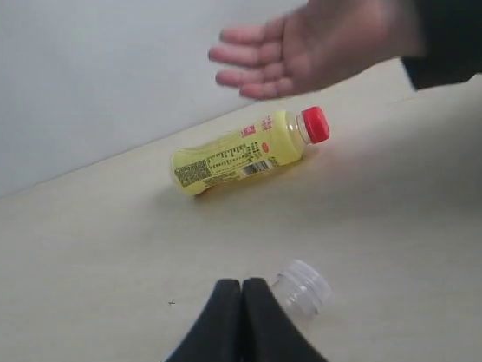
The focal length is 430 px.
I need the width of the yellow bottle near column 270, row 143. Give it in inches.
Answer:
2.3 in
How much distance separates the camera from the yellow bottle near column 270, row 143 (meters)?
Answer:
0.495 m
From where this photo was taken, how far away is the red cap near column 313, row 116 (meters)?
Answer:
0.493 m
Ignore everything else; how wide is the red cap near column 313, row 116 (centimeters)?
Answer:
2.6 cm
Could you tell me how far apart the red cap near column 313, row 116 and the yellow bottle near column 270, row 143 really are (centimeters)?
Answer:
5.7 cm
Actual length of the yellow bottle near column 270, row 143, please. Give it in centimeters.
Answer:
20.2 cm
